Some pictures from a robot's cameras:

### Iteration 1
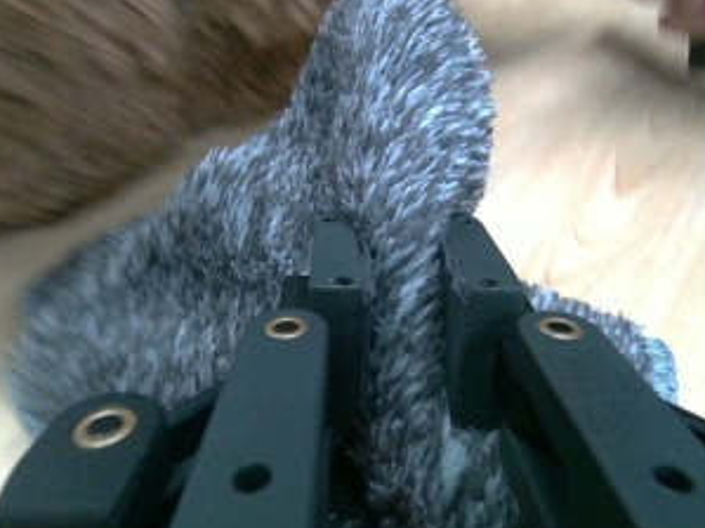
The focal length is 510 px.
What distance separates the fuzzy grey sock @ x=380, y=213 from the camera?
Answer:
That's 0.100 metres.

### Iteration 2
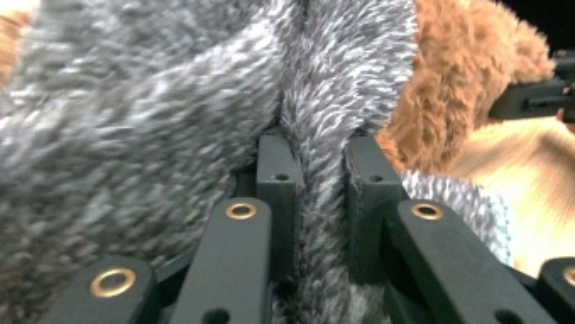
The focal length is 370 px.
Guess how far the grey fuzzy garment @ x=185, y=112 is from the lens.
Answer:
Estimated at 0.092 metres.

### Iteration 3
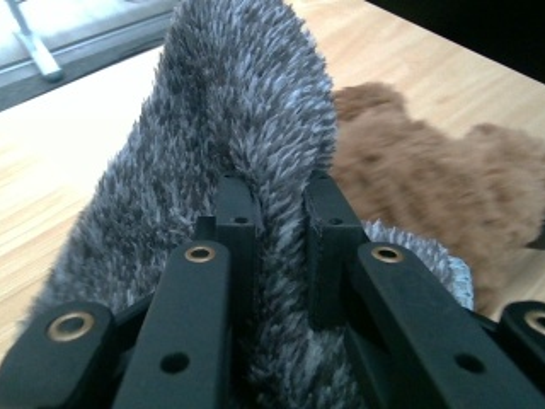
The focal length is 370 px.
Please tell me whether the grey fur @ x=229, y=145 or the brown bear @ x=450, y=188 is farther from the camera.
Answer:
It's the brown bear.
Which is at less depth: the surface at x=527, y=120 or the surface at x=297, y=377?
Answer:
Going with the surface at x=297, y=377.

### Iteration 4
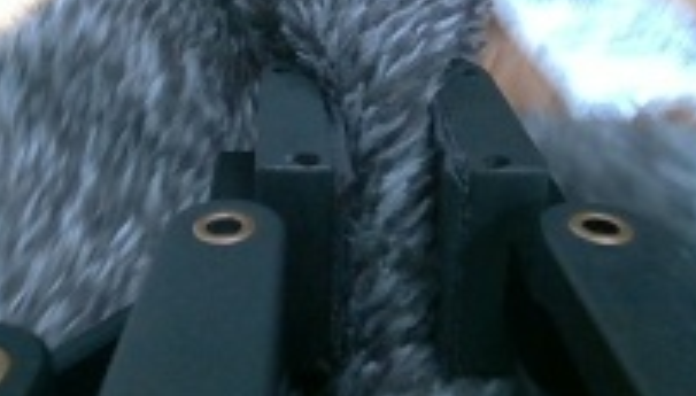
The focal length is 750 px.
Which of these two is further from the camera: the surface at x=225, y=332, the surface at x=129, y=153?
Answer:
I think the surface at x=129, y=153.

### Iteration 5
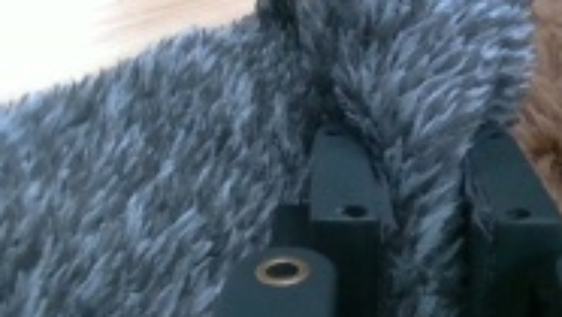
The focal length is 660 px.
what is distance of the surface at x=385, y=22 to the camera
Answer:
Roughly 0.099 metres.
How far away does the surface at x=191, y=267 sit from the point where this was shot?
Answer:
0.118 metres, roughly.
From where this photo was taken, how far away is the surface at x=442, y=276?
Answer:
Roughly 0.091 metres from the viewpoint.
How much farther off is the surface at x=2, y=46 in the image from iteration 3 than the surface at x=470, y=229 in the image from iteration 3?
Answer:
That's about 1.280 metres.
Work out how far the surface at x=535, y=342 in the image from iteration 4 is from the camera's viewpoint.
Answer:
The camera is 0.078 metres from the surface at x=535, y=342 in the image from iteration 4.
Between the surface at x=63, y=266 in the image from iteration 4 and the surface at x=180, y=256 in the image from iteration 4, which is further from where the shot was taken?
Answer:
The surface at x=63, y=266 in the image from iteration 4 is deeper.
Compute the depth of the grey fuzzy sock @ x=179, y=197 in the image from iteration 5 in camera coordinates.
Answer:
0.124 metres, roughly.
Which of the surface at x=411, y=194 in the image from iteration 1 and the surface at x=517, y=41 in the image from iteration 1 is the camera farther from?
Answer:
The farther one is the surface at x=517, y=41 in the image from iteration 1.
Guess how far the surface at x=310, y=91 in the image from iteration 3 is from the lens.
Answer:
That's 0.103 metres.
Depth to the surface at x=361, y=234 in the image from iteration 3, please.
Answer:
I'd estimate 0.083 metres.
